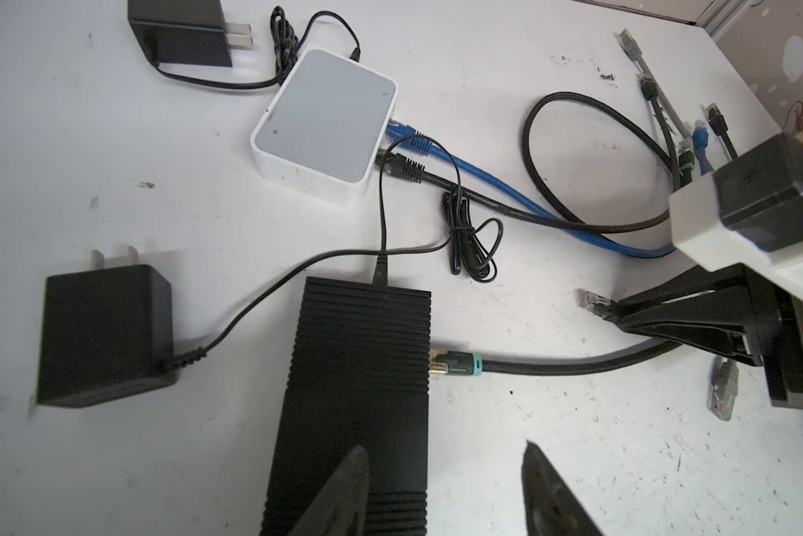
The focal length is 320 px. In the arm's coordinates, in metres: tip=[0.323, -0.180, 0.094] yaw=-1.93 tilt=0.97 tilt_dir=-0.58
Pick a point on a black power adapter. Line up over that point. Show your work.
Black power adapter: pixel (106, 349)
Going straight down, the gripper lands at: (400, 457)
Gap right in the image ≈ -0.121 m
Gap up in the image ≈ 0.037 m
Image right, in the arm's axes = (cos(yaw), sin(yaw)) = (cos(-1.93), sin(-1.93)) = (-0.352, -0.936)
Image up, in the arm's axes = (-sin(yaw), cos(yaw)) = (0.936, -0.352)
Move = gap right × image right + gap up × image up = -0.121 × (-0.352, -0.936) + 0.037 × (0.936, -0.352) = (0.077, 0.100) m
Goal = tip + move = (0.323, -0.180) + (0.077, 0.100) = (0.400, -0.080) m
Distance to move = √(0.077² + 0.100²) = 0.126 m
Lined up already (within 0.02 m)? 0.126 ≥ 0.02, so no
